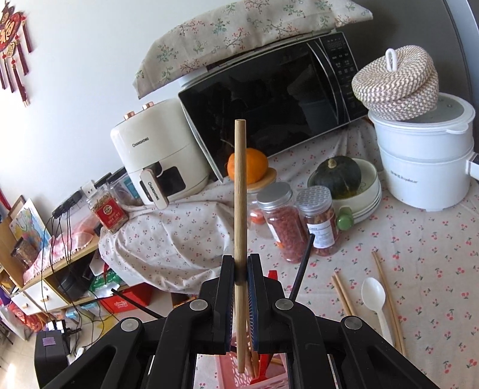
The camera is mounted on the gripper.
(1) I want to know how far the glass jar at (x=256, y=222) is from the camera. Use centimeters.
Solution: 53.2 centimeters
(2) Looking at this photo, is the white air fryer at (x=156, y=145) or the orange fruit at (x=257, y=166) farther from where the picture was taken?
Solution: the white air fryer
